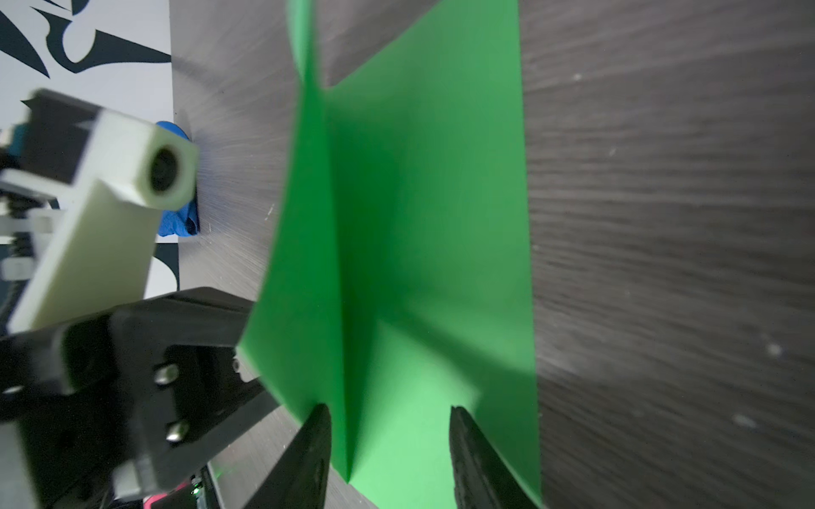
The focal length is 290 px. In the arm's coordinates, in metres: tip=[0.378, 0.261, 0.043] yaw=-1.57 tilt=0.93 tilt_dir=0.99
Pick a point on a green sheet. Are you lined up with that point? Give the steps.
Green sheet: pixel (389, 329)
Going straight down, the gripper lands at: (433, 394)
Offset right in the picture ≈ -0.024 m
Offset up in the picture ≈ 0.020 m
Picture right, in the arm's axes = (cos(yaw), sin(yaw)) = (cos(-1.57), sin(-1.57)) = (0.001, -1.000)
Picture up, in the arm's axes = (-sin(yaw), cos(yaw)) = (1.000, 0.001)
Move = offset right × picture right + offset up × picture up = -0.024 × (0.001, -1.000) + 0.020 × (1.000, 0.001) = (0.020, 0.024) m
New position = tip + move = (0.378, 0.261) + (0.020, 0.024) = (0.398, 0.285) m
Distance to move = √(0.020² + 0.024²) = 0.031 m
Lined up (within 0.02 m)? 0.031 ≥ 0.02, so no
